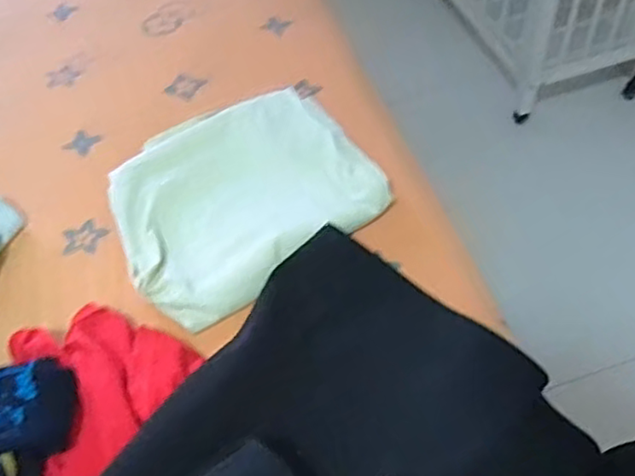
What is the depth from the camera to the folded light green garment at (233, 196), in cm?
73.6
